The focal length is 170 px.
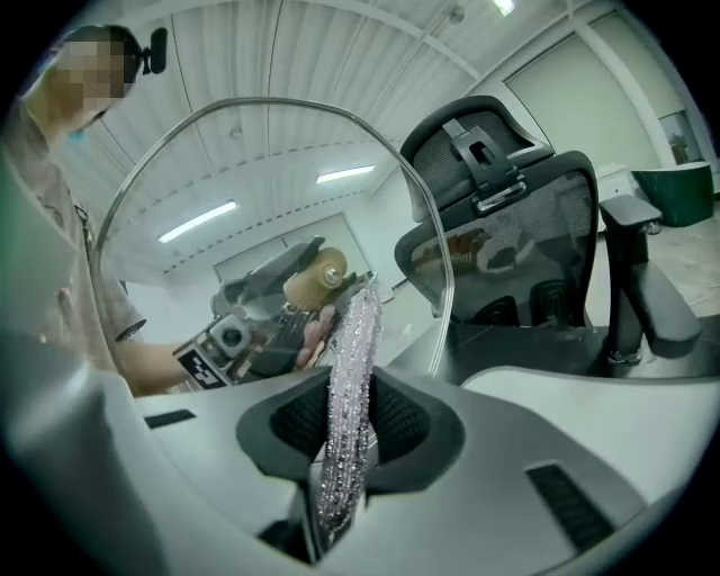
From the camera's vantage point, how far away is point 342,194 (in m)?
4.185

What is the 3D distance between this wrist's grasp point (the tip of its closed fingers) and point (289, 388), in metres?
0.045

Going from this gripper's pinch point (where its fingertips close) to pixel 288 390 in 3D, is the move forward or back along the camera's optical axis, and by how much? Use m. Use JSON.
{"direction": "back", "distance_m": 0.039}

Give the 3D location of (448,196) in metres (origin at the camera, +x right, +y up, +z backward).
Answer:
(0.171, 0.167, -0.279)

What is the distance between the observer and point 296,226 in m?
3.911

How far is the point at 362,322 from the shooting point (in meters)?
0.097

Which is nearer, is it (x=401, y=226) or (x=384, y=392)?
(x=384, y=392)

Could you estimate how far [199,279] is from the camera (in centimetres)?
295.4

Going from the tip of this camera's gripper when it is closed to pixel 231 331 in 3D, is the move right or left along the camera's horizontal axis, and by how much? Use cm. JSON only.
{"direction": "left", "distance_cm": 10.2}

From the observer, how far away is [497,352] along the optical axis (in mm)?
229

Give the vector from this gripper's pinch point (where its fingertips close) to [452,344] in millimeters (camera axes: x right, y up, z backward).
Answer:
(206, -74, -211)

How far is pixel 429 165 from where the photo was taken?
1.006ft

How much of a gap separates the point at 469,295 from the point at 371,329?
401 millimetres

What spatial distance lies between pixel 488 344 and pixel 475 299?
0.532ft

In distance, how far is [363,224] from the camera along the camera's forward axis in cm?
454.2

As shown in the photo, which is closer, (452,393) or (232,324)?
(452,393)

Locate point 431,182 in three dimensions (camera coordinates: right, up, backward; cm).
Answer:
(15.8, 21.9, -31.8)

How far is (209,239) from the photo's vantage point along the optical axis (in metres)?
2.766

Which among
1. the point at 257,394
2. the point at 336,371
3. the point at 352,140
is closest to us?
the point at 257,394

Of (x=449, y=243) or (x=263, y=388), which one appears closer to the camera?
(x=263, y=388)

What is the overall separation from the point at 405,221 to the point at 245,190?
3500 millimetres

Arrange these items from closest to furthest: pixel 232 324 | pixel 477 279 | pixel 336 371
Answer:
pixel 336 371, pixel 232 324, pixel 477 279

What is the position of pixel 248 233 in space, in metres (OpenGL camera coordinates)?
(-2.538, 1.177, -3.447)

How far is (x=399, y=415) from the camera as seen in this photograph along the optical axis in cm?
6.9

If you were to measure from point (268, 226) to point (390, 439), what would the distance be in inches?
173.13

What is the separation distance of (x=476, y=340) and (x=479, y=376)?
96 mm

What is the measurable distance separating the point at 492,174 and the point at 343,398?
34.0 cm
